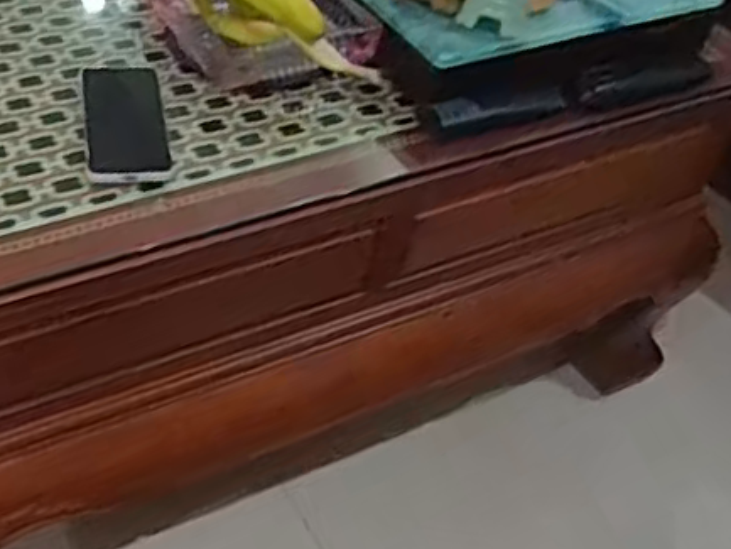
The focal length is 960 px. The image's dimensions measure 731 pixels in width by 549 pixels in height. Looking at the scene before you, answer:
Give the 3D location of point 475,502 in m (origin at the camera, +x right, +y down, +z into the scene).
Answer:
(0.147, 0.316, 1.395)

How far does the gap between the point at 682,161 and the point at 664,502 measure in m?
0.455

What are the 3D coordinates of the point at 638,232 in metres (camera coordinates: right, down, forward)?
(0.308, -0.050, 1.169)

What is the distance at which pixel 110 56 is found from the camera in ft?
2.959

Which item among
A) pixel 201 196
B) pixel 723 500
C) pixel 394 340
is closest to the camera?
pixel 201 196

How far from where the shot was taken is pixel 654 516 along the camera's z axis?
131.6cm

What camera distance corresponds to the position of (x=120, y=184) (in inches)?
30.38

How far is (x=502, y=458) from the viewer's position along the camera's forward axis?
4.554 feet

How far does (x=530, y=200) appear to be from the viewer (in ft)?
3.551

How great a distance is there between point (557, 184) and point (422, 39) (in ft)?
0.944

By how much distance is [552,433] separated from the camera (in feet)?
4.505

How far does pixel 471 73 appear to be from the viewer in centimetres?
93.6

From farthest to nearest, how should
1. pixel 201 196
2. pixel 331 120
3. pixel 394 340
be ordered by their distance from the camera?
1. pixel 394 340
2. pixel 331 120
3. pixel 201 196

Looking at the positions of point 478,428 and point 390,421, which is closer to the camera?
point 390,421

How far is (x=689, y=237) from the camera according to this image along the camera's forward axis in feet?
3.949

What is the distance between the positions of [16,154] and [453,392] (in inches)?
25.66

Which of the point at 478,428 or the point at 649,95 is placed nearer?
the point at 649,95

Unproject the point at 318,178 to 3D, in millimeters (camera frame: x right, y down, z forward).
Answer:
(-43, -86, 858)

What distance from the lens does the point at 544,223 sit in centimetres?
111.9

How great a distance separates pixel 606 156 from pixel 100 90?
56.0 centimetres

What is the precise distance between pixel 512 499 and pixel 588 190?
0.484 metres

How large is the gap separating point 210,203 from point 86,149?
11.4 cm

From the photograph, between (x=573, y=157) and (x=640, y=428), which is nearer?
(x=573, y=157)
